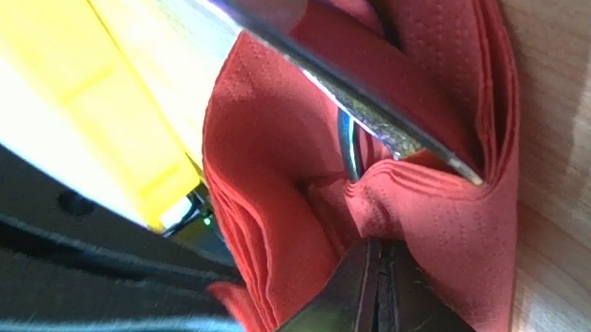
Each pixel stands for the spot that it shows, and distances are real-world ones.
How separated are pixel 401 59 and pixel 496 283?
1.81 inches

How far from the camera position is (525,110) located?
2.90 inches

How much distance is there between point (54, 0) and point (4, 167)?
9.89 inches

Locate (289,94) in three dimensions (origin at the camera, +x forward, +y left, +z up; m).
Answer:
(0.121, 0.001, 0.014)

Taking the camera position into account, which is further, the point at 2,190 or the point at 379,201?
the point at 2,190

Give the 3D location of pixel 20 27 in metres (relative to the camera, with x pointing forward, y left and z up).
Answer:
(0.379, 0.156, 0.080)

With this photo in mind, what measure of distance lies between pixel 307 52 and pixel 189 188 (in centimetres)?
49.9

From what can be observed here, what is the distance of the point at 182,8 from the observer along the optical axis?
199mm

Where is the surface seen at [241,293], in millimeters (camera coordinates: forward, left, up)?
(166, 14, -34)

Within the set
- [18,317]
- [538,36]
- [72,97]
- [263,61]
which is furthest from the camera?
[72,97]

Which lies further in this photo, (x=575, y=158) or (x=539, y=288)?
(x=539, y=288)

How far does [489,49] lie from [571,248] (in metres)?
0.04

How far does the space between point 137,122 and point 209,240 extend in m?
0.13

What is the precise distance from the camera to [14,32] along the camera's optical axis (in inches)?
14.87

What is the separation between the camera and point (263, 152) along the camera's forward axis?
0.439 ft

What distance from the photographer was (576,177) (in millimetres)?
73

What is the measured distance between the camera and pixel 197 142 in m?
0.42

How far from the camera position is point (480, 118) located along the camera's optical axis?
0.08 metres

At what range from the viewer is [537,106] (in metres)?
0.07

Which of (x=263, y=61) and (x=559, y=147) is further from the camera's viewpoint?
(x=263, y=61)

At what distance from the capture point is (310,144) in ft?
0.42

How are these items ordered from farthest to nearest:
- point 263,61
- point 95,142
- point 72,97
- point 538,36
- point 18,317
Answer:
point 95,142
point 72,97
point 18,317
point 263,61
point 538,36
